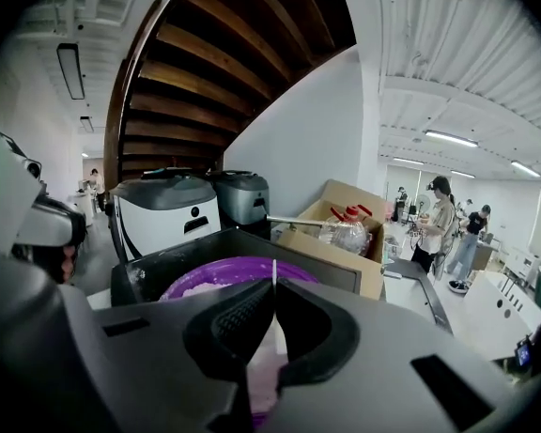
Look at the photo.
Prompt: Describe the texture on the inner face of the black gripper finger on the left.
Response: It has a fine, bumpy, grid-like texture.

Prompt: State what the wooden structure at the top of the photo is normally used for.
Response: Walking up and down between floors.

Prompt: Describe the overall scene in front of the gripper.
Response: A dark gripper reaches toward a round purple container, with an open cardboard box and two bulky grey, white and black containers or appliances behind it. The setting is a bright white room with a wooden staircase overhead. Several people are standing at work areas in the background.

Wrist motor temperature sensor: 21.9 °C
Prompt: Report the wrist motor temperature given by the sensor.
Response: The wrist motor temperature is 21.9 °C.

Prompt: The tub near (217, 277): more than 9.6 inches from the lens or not? Yes or no?
Response: No.

